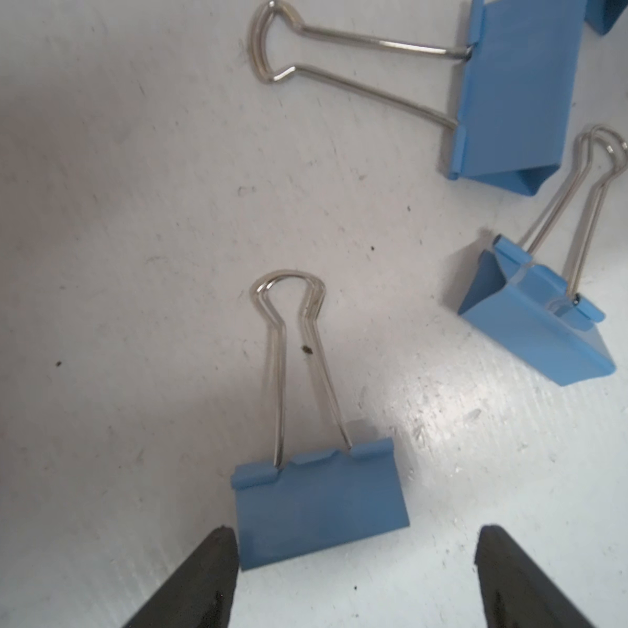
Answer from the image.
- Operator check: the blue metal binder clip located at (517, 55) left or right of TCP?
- right
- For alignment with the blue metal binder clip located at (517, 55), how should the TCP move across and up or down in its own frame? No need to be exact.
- 5 cm right and 11 cm up
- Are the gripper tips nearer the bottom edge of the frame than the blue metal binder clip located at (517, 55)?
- yes
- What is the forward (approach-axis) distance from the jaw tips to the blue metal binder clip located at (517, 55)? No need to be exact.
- 7 cm
